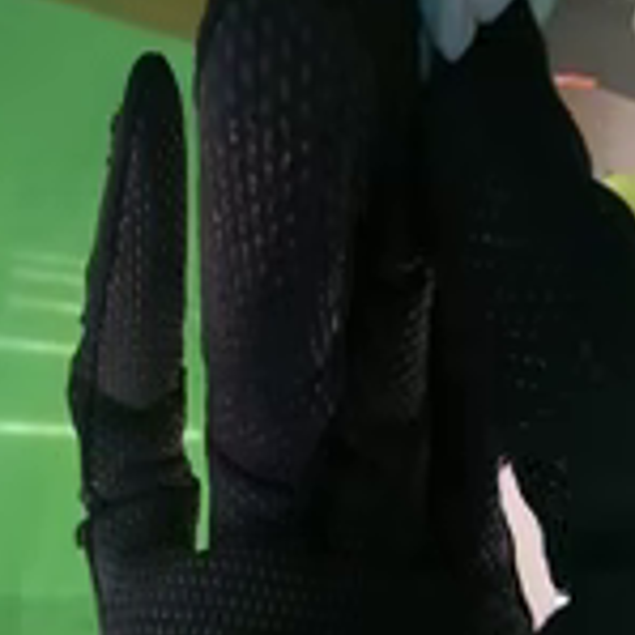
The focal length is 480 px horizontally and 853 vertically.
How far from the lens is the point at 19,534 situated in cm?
109.1

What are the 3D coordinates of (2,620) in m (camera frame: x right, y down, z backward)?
(-0.747, 0.404, -1.103)

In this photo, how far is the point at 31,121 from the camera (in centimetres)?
102.4

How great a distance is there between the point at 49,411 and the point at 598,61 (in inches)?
45.28

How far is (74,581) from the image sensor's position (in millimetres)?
1139

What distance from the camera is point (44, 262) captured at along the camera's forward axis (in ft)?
3.462

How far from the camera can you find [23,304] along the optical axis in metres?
1.048

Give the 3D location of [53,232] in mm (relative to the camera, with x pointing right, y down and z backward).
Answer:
(-595, -108, -1056)

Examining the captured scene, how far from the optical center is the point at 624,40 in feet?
0.739

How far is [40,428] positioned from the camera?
1080 millimetres

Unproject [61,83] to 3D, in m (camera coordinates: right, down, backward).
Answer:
(-0.566, -0.292, -1.038)

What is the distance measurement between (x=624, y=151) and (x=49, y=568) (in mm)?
1221

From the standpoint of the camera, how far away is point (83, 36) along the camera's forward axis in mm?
1046

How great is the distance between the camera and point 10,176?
3.341 feet
